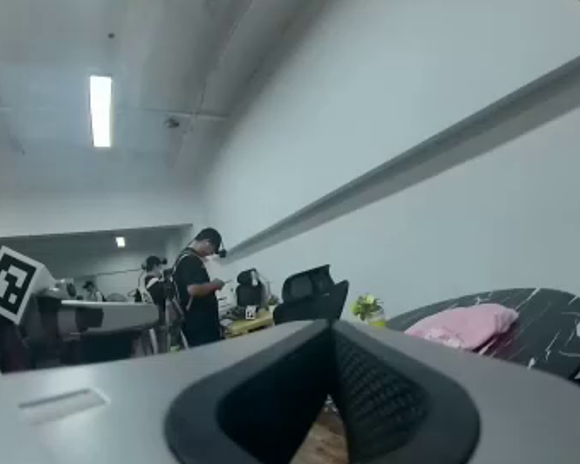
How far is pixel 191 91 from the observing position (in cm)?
274.7

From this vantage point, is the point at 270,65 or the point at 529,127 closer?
the point at 529,127

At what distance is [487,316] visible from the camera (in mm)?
571

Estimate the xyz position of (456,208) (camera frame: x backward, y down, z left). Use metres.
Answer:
(-1.160, -0.103, -0.858)

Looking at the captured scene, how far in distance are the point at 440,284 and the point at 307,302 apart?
75.3 cm

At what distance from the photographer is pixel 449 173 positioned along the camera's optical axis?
1158mm

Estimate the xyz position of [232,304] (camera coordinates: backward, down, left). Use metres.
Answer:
(-3.534, 0.988, 0.784)

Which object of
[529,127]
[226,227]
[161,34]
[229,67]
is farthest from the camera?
[226,227]

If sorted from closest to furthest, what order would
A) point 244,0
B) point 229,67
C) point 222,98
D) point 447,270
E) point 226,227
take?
point 447,270
point 244,0
point 229,67
point 222,98
point 226,227

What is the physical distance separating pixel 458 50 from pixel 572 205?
88.8cm

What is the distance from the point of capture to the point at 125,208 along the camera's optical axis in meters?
3.658

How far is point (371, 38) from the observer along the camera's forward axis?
123.9 cm

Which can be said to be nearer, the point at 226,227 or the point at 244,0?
the point at 244,0

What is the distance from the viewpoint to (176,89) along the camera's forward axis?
2649 millimetres

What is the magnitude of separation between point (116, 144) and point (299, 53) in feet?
9.701

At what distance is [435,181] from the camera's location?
123.5 centimetres

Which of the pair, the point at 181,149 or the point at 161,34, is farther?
the point at 181,149

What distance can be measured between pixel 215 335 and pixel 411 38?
2403 millimetres

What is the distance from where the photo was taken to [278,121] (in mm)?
2163

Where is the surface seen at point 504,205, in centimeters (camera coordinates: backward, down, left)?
(-95.4, -9.9, -99.8)

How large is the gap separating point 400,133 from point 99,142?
10.368 ft

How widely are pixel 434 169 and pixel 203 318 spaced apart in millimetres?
1912

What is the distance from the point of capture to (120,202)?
3.624 metres
